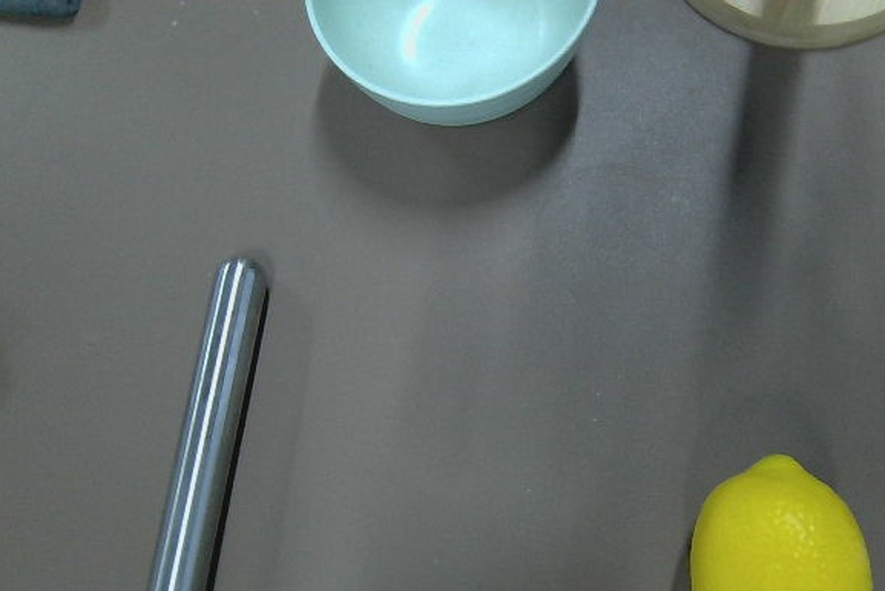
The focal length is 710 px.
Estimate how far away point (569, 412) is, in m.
0.33
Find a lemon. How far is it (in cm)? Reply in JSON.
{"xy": [781, 571], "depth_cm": 25.0}
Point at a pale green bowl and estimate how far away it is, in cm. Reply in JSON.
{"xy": [447, 62], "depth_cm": 36.4}
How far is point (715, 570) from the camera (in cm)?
26.4
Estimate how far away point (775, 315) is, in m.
0.33
